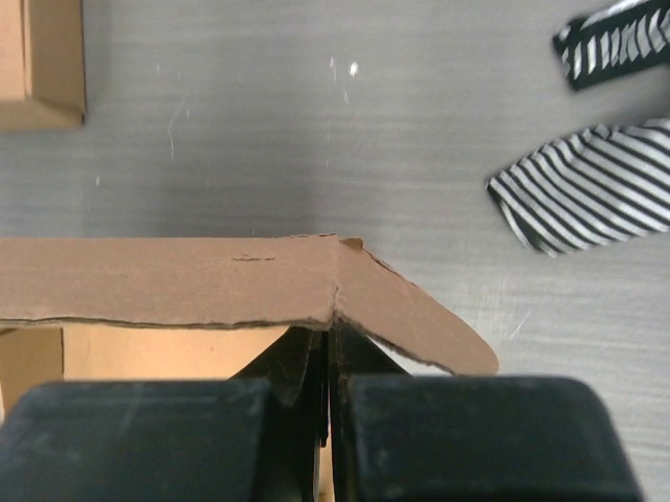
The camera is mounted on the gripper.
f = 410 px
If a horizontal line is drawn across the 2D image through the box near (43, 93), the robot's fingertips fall below it.
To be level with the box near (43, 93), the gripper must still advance 23.7cm.
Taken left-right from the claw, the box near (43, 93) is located 23.5cm to the left.
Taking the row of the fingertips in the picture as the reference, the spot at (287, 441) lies below it.
